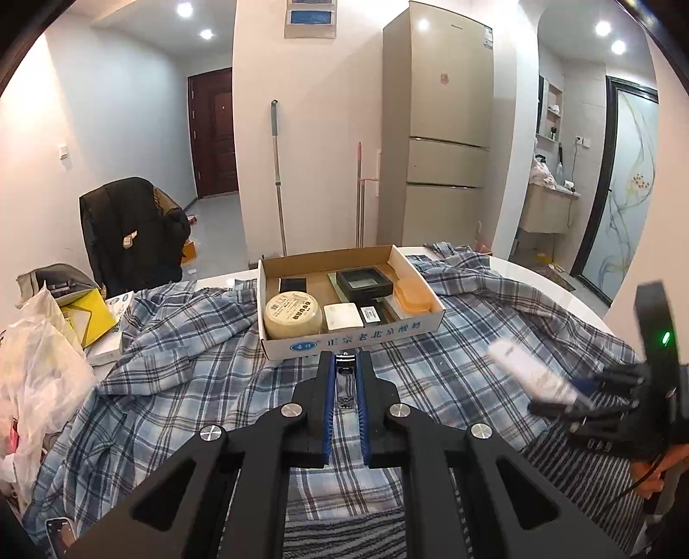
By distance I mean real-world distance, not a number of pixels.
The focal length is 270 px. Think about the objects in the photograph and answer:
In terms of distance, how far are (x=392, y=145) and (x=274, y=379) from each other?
146.1 cm

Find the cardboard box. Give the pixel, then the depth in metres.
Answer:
[353,337], 0.312 metres

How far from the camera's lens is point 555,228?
168.6cm

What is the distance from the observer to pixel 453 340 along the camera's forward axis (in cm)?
34.1

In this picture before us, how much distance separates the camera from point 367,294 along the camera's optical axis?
375 millimetres

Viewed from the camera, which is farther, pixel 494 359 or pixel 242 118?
pixel 242 118

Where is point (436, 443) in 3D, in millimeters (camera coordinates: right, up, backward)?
(26, -43, -63)

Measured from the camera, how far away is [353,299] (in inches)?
14.62

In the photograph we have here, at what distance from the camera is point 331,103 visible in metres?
1.328

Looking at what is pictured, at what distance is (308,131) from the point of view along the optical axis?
4.616 ft

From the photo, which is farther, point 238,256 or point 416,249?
point 238,256

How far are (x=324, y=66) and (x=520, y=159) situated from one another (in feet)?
4.548

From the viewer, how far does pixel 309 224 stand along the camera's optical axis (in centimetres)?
175.0

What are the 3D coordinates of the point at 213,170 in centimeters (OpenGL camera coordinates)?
(-207.2, 190.8, -351.3)

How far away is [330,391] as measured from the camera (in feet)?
0.295

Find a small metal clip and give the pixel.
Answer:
[345,378]

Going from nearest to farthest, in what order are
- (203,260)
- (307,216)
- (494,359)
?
(494,359), (307,216), (203,260)

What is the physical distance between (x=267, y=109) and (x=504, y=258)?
6.439 feet

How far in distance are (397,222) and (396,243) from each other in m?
0.135
